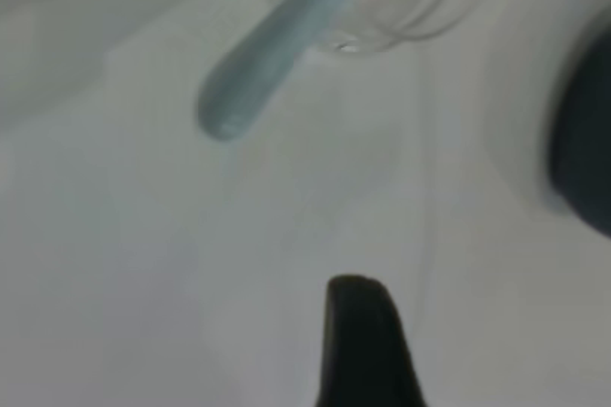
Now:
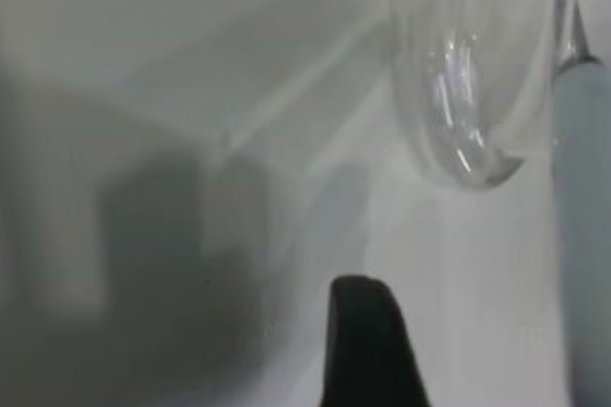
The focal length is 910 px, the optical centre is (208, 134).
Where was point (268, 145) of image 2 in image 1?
[153, 17]
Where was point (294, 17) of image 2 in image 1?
out of view
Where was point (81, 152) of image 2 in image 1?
out of view
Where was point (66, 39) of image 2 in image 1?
out of view
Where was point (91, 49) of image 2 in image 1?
out of view
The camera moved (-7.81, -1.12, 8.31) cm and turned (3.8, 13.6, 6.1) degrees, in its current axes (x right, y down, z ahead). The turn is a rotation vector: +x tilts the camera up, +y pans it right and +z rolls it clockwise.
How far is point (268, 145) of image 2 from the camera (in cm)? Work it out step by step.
Match in image 1: (153, 17)
Lens distortion: small
Corrected for the turn = (153, 17) rotated by (-3.8, -13.6, -6.1) degrees = (-79, 93)
Disparity in x = -79 - 268 = -347 px
Pixels from centre = -79 - 208 = -287 px
Depth = (focal length × move right - pixels from centre × move ahead) / disparity = (910 × (-7.81) - (-287) × 8.31) / (-347) = (-7107.1 - (-2384.97)) / (-347) = -4722.13 / (-347) = 13.6 cm
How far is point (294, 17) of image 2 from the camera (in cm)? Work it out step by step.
Match in image 1: out of view, so can't triangulate
Depth by eye ≈ 13.4 cm
